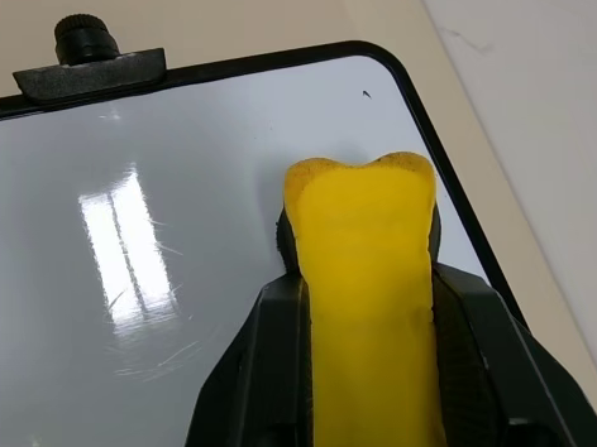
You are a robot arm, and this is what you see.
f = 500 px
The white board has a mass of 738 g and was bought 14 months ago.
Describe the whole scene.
A black gripper holds a yellow, sponge-like block above a glossy white board with a black frame and rounded corner. A black knob on a bracket sits on the board's edge at the upper left, and a bright reflection shows on the board's surface. The board rests on a beige surface, with a paler area beyond it at the right.
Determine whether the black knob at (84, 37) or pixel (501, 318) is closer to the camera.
I'd say pixel (501, 318).
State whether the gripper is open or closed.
Closed around an object
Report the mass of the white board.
The white board has a mass of 738 g.
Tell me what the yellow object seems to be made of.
It seems to be made of soft foam, like a sponge.
